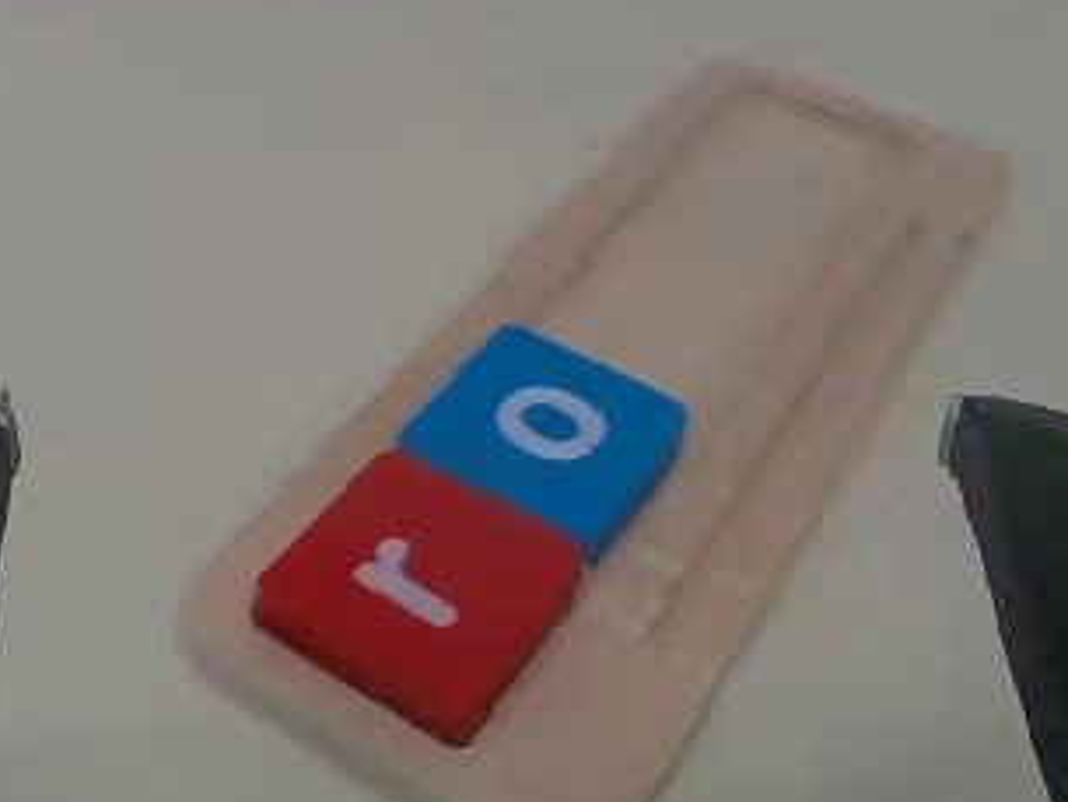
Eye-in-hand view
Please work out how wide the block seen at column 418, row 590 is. 1.3 in
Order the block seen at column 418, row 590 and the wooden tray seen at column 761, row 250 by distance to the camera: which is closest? the block
